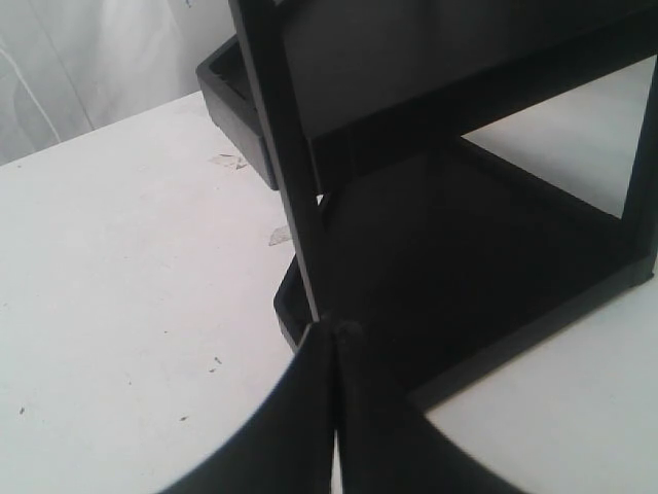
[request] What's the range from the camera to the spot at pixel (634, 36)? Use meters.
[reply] Roughly 0.259 m from the viewpoint.
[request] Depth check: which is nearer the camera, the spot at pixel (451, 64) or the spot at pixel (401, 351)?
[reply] The spot at pixel (451, 64), it seems.
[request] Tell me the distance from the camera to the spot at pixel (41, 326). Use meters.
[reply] Its depth is about 0.407 m.
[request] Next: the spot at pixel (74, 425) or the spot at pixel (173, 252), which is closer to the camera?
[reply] The spot at pixel (74, 425) sits closer.
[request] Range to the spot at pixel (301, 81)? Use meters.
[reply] Roughly 0.268 m.
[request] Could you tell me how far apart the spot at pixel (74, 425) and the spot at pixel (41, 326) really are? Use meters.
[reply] Close to 0.122 m.
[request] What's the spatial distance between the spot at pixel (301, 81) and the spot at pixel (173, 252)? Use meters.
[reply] ~0.254 m
